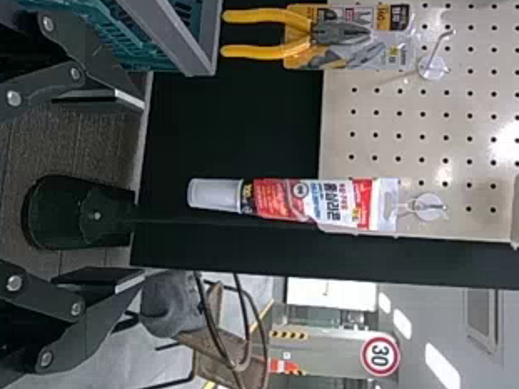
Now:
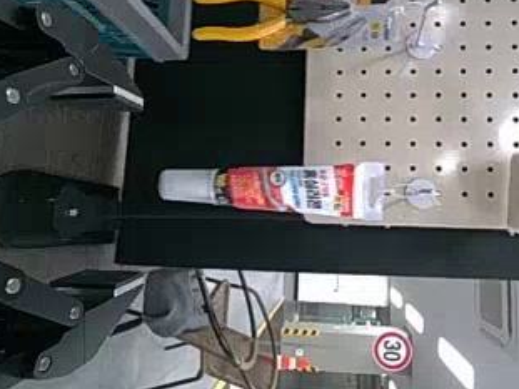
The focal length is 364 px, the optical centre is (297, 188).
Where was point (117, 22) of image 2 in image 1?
[154, 37]
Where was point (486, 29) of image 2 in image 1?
[492, 55]
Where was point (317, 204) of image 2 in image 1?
[336, 216]
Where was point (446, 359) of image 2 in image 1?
[432, 365]
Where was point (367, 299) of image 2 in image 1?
[356, 304]
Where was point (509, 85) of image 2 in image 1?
[512, 108]
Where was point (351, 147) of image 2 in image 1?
[363, 161]
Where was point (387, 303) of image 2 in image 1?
[376, 307]
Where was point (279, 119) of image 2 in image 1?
[294, 131]
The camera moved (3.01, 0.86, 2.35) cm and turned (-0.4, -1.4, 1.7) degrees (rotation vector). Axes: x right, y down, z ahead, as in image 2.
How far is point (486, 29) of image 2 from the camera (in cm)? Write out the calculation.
In image 1: (492, 55)
Lens distortion: small
Corrected for the turn = (492, 55) rotated by (0.4, 1.4, -1.7) degrees = (500, 44)
Parallax in y = 44 - 29 = 15 px
Pixels from centre = 44 - 188 = -144 px
Depth = (focal length · move down - pixels from centre · move ahead) / parallax = (364 · 0.86 - (-144) · 2.35) / 15 = (313.04 - (-338.4)) / 15 = 651.44 / 15 = 43.4 cm
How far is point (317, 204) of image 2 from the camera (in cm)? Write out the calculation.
In image 1: (336, 216)
Lens distortion: small
Corrected for the turn = (336, 216) rotated by (0.4, 1.4, -1.7) degrees = (346, 212)
Parallax in x = 346 - 317 = 29 px
Pixels from centre = 346 - 297 = 49 px
Depth = (focal length · move right - pixels from centre · move ahead) / parallax = (364 · 3.01 - 49 · 2.35) / 29 = (1095.64 - 115.15) / 29 = 980.49 / 29 = 33.8 cm
